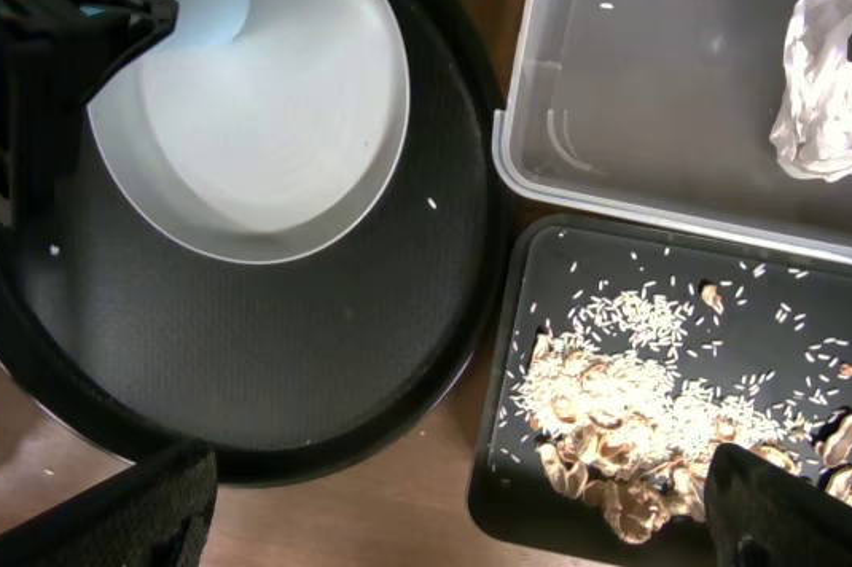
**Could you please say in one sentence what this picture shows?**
The picture shows a white round container on a round black tray, beside a grey bin and a dark rectangular tray holding scattered white grains and brown shell-like pieces.

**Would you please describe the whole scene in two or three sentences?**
A round black tray with a pale round container on it sits on a brown surface at the left. At the right, a dark rectangular tray holds a pile of white rice-like grains mixed with tan, shell-like pieces, and above it is a grey bin with a crumpled, shiny whitish item inside. Dark gripper parts can be seen at the edges of the view.

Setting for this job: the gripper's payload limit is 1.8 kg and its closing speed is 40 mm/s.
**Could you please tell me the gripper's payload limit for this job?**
The gripper's payload limit is 1.8 kg.

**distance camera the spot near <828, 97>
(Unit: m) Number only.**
0.225

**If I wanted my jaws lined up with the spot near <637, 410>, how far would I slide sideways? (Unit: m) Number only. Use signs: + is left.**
-0.106

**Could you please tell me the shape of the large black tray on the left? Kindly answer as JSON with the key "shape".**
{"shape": "round"}

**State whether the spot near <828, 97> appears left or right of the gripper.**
right

